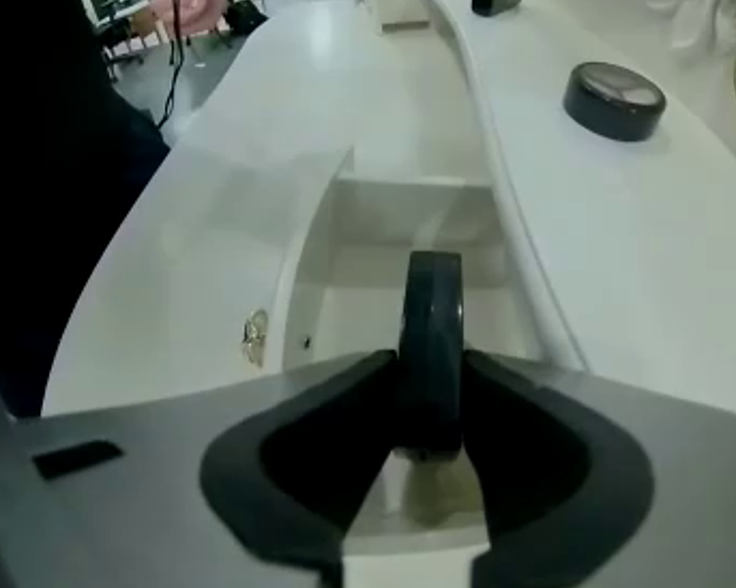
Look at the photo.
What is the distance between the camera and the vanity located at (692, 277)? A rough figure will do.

Around 0.08 m.

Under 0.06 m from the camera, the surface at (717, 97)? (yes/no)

no

